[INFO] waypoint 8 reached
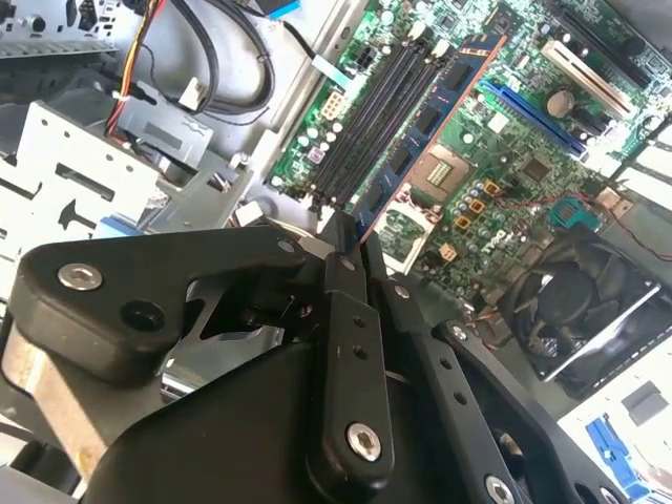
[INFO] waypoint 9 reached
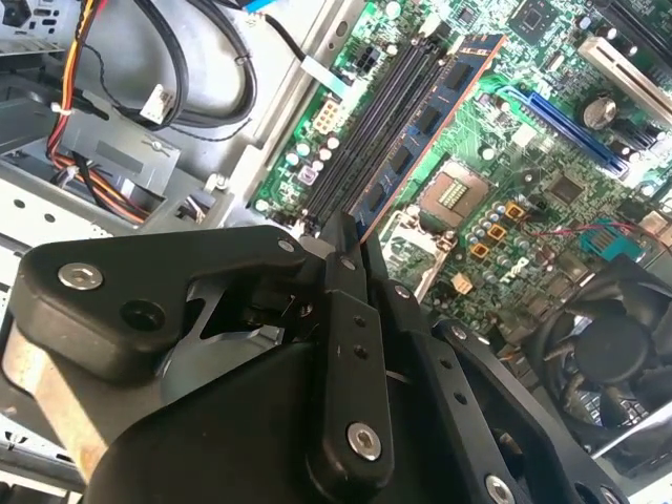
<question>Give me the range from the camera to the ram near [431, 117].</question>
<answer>5.8 inches</answer>
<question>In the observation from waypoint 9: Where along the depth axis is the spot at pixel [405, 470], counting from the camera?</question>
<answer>2.7 inches</answer>
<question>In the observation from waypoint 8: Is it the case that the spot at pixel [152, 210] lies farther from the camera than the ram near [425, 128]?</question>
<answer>yes</answer>
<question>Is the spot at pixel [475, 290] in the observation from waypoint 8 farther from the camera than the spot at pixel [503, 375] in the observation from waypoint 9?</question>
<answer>yes</answer>
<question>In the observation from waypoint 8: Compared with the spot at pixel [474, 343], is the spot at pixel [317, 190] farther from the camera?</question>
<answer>yes</answer>
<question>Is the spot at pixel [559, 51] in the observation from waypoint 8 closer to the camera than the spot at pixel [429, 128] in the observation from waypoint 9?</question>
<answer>no</answer>
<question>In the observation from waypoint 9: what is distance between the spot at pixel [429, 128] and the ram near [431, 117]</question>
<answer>0.2 inches</answer>
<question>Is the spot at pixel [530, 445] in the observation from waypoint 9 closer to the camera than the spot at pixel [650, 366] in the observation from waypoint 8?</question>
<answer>yes</answer>
